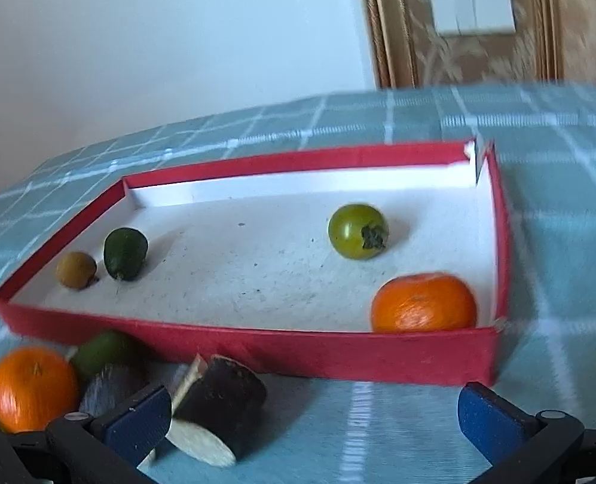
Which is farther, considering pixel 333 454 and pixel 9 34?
pixel 9 34

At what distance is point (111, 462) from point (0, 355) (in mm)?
264

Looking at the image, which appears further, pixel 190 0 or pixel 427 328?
pixel 190 0

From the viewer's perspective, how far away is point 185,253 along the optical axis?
312 mm

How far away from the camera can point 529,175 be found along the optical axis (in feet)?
1.042

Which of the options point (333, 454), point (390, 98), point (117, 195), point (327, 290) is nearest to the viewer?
point (333, 454)

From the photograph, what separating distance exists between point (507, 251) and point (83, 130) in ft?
3.096

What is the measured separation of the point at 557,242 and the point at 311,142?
0.947 ft

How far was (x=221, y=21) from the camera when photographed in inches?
32.05

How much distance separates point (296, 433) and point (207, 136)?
48.5 centimetres

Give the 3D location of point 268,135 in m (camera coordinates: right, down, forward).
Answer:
(-0.034, -0.122, 0.501)

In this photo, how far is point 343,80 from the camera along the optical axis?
0.888m

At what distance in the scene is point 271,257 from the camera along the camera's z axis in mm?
284

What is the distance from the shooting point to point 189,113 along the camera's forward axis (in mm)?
900

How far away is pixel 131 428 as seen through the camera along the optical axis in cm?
9.7

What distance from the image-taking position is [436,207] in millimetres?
293

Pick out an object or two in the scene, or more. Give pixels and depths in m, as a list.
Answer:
- green fruit (105, 352): 0.193 m
- red box (254, 355): 0.189 m

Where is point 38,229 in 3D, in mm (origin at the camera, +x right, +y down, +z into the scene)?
(-292, -20, 444)
